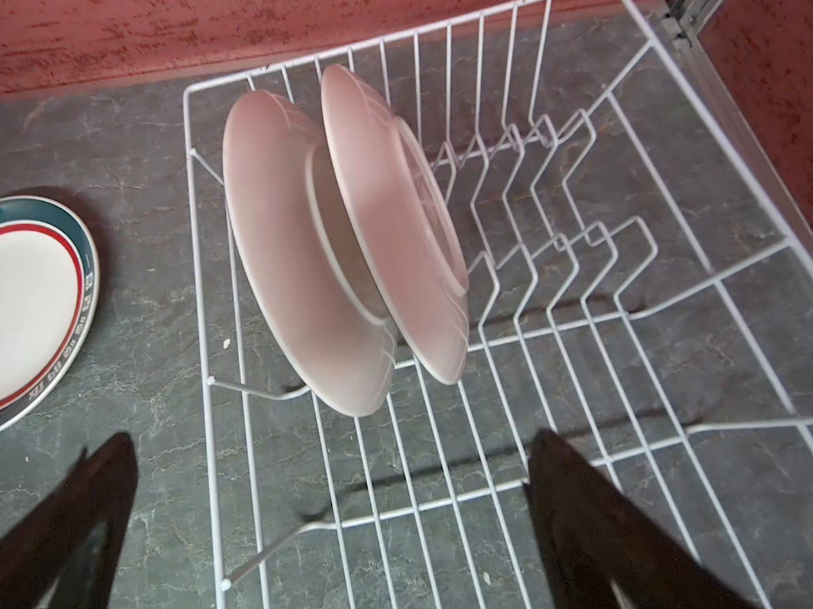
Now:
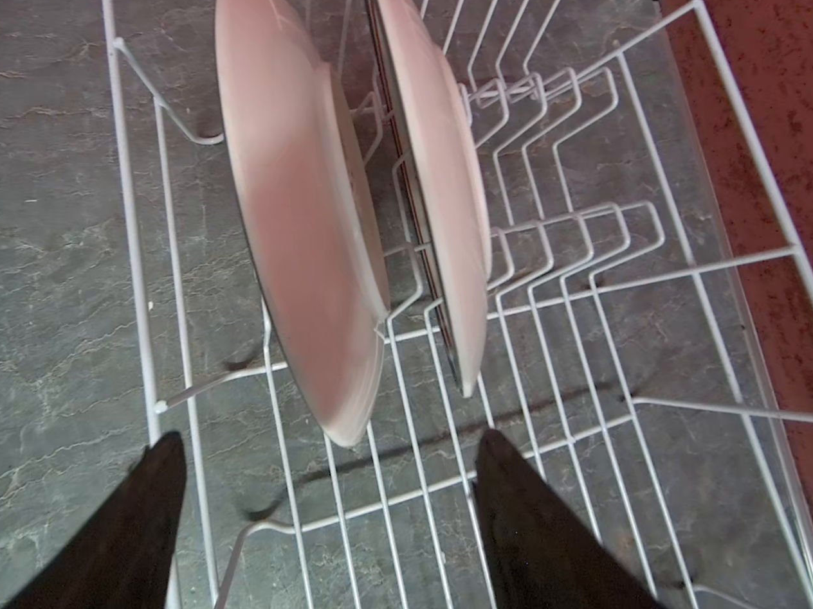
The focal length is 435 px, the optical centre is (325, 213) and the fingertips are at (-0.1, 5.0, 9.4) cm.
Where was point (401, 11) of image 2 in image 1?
[357, 103]
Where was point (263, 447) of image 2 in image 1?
[314, 458]
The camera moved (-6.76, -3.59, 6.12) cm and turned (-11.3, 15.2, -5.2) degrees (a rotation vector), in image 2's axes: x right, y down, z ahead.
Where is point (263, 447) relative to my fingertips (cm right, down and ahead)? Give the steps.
Same point in image 1: (314, 458)
Lens distortion: small
Without the rotation = (314, 458) rotated by (11.3, -15.2, 5.2) degrees = (183, 356)
Disparity in y = 356 - 447 = -91 px
Pixels from centre = 356 - 213 = 143 px
Depth = (focal length × move down - pixels from centre × move ahead) / disparity = (435 × (-3.59) - 143 × 6.12) / (-91) = (-1561.65 - 875.16) / (-91) = -2436.81 / (-91) = 26.8 cm
Right of the camera ≈ -3.8 cm
Down from the camera ≈ 13.5 cm
Offset = (right, down, depth) - fingertips = (-3.8, 13.5, 26.8) - (-0.1, 5.0, 9.4) = (-3.7, 8.5, 17.4) cm
Between the fingers? no
